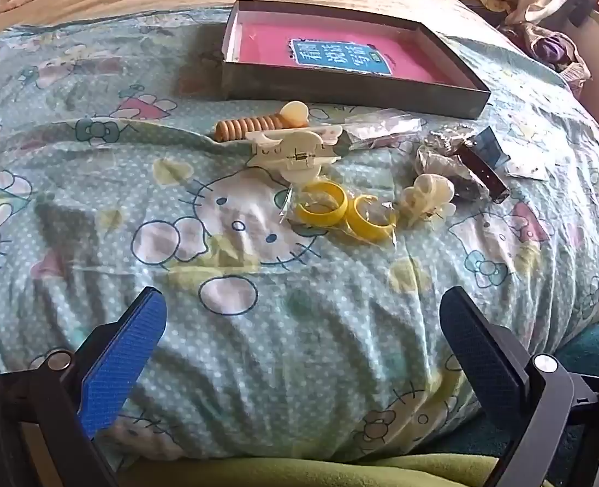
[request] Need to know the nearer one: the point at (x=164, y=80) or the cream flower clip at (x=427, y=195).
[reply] The cream flower clip at (x=427, y=195)
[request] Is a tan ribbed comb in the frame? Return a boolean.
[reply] True
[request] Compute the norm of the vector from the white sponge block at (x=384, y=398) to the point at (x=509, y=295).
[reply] White sponge block not found
